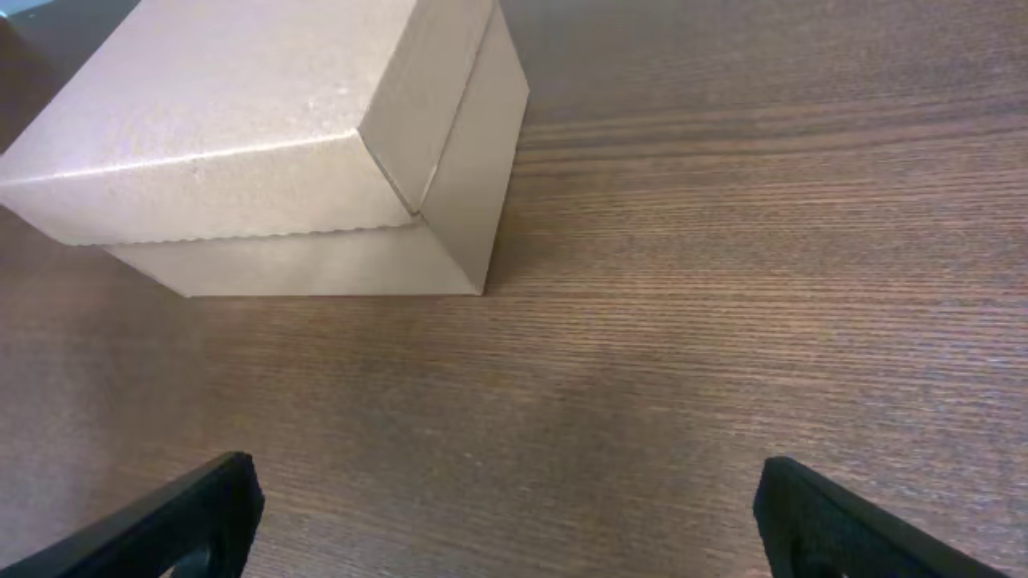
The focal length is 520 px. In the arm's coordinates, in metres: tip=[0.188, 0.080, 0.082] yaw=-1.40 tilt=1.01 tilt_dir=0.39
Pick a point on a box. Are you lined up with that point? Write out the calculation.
Box: pixel (420, 257)
Spot straight below the gripper: (601, 535)
Gap right in the picture ≈ -0.060 m
Gap up in the picture ≈ 0.102 m
Picture right, in the arm's axes = (cos(yaw), sin(yaw)) = (cos(-1.40), sin(-1.40)) = (0.170, -0.985)
Picture up, in the arm's axes = (-sin(yaw), cos(yaw)) = (0.985, 0.170)
Move = gap right · picture right + gap up · picture up = -0.060 · (0.170, -0.985) + 0.102 · (0.985, 0.170) = (0.090, 0.076) m
New position = tip + move = (0.188, 0.080) + (0.090, 0.076) = (0.278, 0.156) m
Distance to move = √(0.090² + 0.076²) = 0.118 m
Lined up (within 0.02 m)? 0.118 ≥ 0.02, so no
